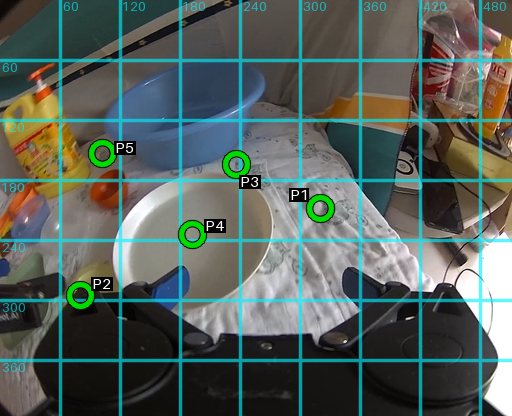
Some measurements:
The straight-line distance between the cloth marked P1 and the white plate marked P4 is 154 millimeters.
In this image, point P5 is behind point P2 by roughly 337 millimeters.
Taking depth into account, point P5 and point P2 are 460 millimeters apart.
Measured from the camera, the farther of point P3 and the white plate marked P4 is point P3.
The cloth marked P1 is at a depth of 281 millimeters.
